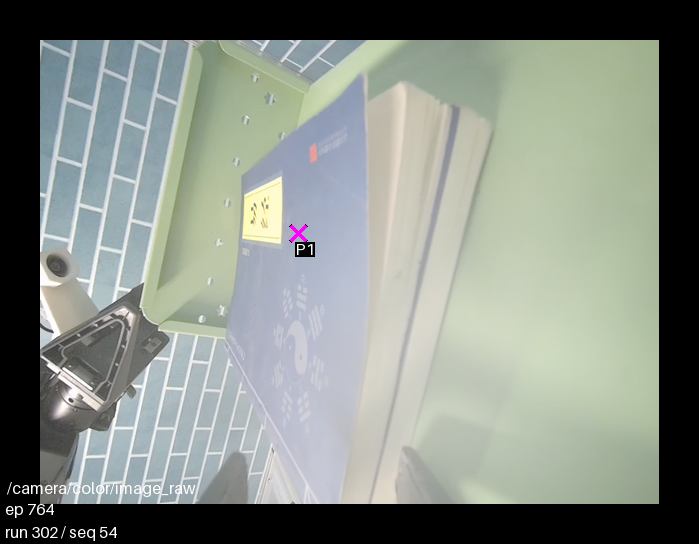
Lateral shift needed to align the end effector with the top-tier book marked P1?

0.006 m to the left

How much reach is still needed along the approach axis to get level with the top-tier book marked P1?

0.069 m

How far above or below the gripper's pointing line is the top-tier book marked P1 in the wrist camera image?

0.044 m up

